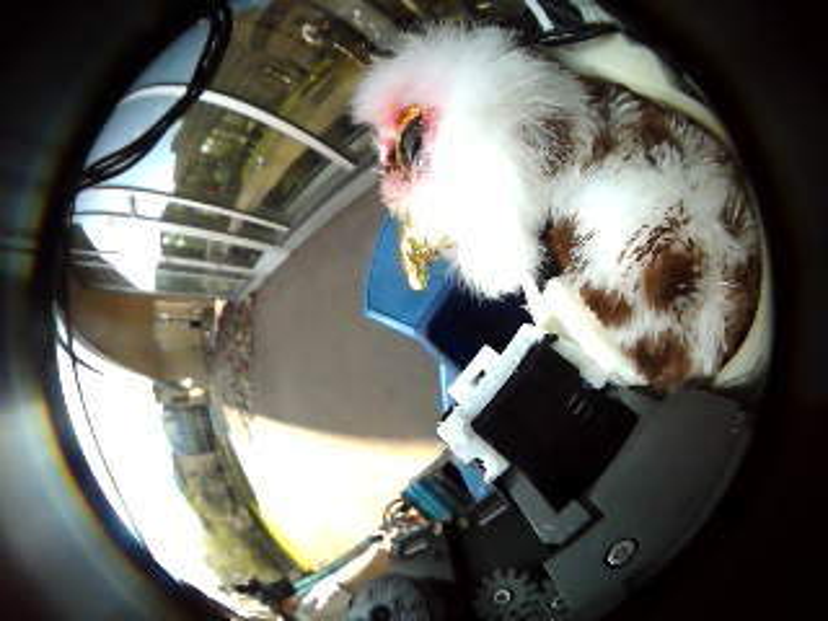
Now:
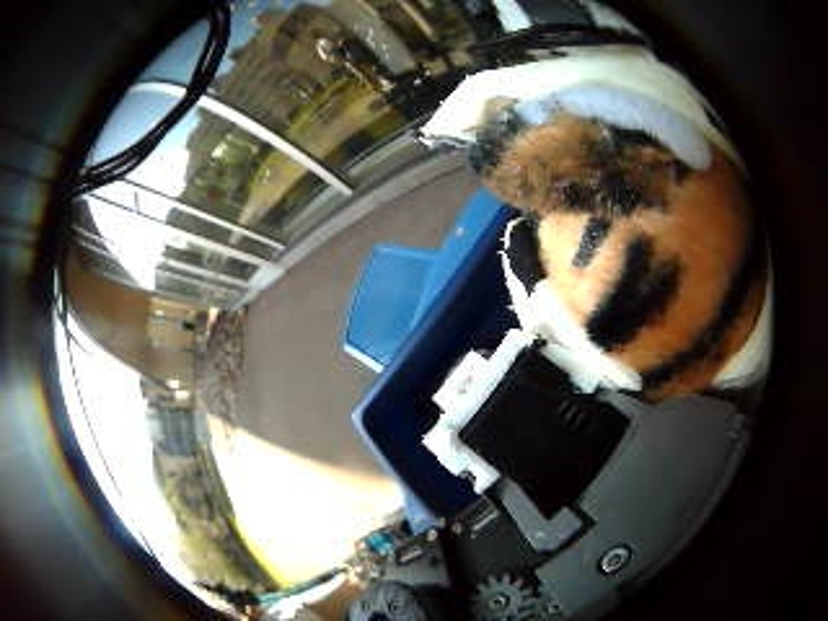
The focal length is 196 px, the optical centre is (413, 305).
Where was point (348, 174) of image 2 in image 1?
[348, 149]
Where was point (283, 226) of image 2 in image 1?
[285, 207]
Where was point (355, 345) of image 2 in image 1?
[377, 310]
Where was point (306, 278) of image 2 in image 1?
[313, 257]
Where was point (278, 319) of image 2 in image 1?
[288, 302]
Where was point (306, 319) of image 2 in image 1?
[317, 297]
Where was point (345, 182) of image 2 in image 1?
[346, 157]
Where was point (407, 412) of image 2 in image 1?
[459, 333]
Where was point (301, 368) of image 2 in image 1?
[316, 346]
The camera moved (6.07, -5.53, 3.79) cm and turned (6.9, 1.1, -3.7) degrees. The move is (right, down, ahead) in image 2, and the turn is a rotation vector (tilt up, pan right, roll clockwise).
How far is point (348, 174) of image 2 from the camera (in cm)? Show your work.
In image 1: (348, 149)
Lens distortion: too large to triangulate
Estimated depth ≈ 131.0 cm
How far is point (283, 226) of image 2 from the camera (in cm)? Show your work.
In image 1: (285, 207)
Lens distortion: too large to triangulate
Estimated depth ≈ 169.8 cm
